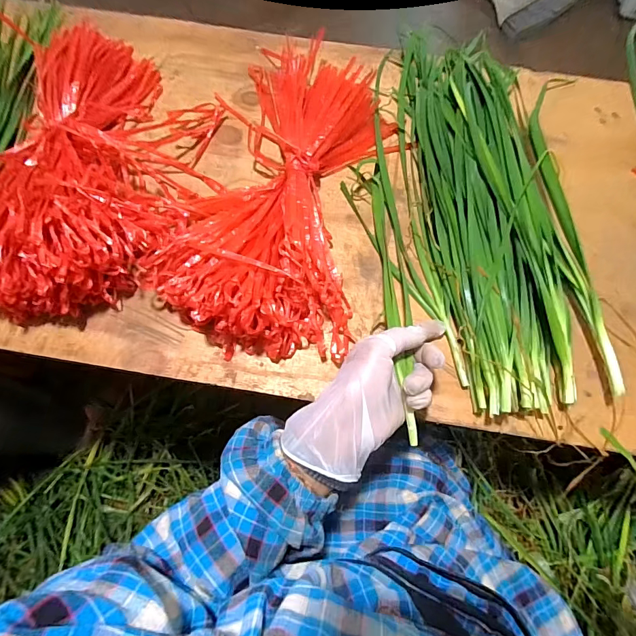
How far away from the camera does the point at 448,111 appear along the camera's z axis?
0.43 metres

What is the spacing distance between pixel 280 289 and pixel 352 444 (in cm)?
15.2

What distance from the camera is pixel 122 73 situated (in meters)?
0.45

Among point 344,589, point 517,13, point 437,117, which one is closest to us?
point 344,589

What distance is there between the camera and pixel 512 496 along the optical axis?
0.58 m

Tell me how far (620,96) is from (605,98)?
1.7 centimetres

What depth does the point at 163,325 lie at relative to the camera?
38.1cm

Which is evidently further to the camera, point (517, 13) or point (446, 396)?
point (517, 13)

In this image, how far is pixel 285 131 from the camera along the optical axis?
414mm

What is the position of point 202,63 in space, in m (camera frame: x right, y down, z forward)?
(-0.148, -0.324, 0.498)

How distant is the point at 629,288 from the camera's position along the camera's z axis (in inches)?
15.88

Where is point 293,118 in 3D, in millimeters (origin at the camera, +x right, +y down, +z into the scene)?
(-26, -213, 418)

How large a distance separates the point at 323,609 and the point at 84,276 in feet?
1.02

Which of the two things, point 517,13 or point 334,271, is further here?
point 517,13

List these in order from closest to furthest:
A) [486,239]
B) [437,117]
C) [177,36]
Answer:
[486,239], [437,117], [177,36]

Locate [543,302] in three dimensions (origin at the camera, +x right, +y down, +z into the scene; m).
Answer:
(0.206, -0.014, 0.357)

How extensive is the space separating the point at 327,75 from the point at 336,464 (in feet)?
1.35

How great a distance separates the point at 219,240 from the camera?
364 mm

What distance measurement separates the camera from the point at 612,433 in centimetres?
35.6

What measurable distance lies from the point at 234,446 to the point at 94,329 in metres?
0.19

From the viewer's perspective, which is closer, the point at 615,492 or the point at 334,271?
the point at 334,271

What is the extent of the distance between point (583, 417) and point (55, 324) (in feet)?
1.66

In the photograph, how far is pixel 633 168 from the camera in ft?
1.47
